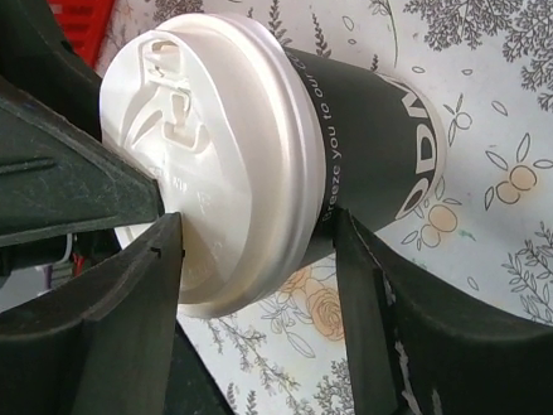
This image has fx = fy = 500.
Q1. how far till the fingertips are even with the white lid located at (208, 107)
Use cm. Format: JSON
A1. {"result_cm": 1.0}

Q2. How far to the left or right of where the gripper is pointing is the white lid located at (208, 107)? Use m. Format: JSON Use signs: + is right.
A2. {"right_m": -0.013}

